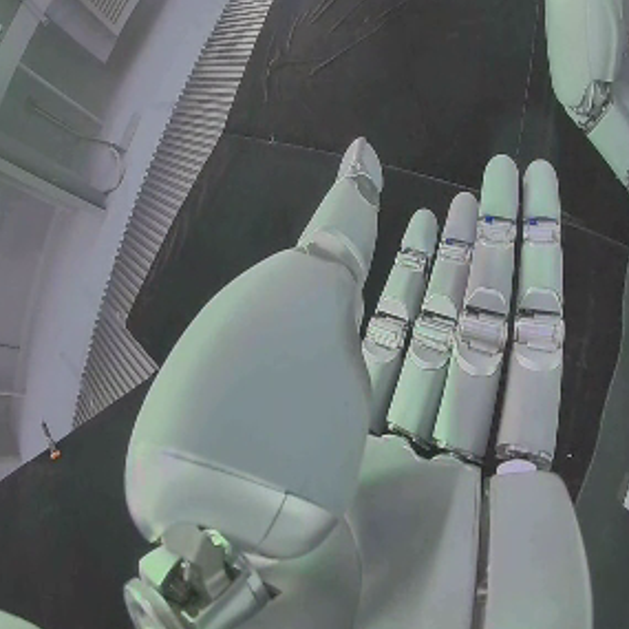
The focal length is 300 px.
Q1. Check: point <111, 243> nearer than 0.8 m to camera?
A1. No.

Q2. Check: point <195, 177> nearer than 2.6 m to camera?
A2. Yes.

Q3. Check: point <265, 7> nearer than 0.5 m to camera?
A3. No.

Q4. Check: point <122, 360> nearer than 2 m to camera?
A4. Yes.

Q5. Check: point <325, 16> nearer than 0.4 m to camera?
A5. No.

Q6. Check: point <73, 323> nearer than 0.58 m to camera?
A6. No.

